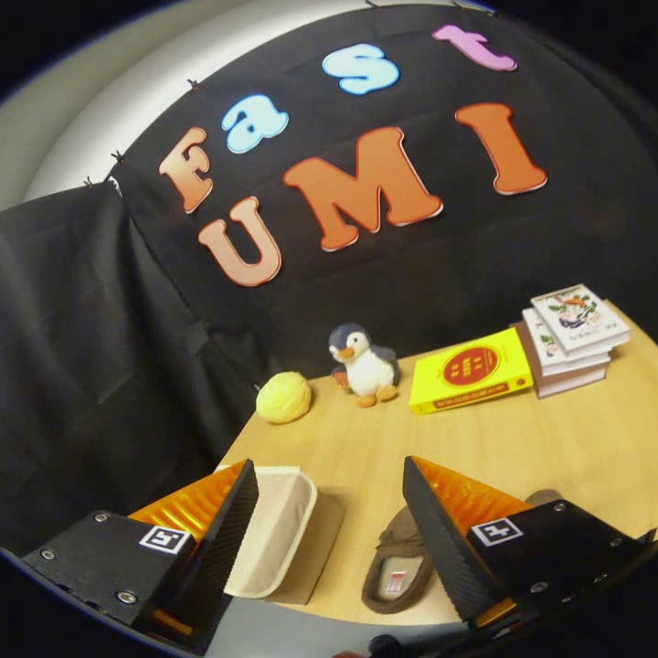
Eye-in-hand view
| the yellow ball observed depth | 812 mm |
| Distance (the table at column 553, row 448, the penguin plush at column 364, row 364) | 500 mm |
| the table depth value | 366 mm |
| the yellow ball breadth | 157 mm |
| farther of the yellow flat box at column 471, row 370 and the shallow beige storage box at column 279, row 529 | The yellow flat box |
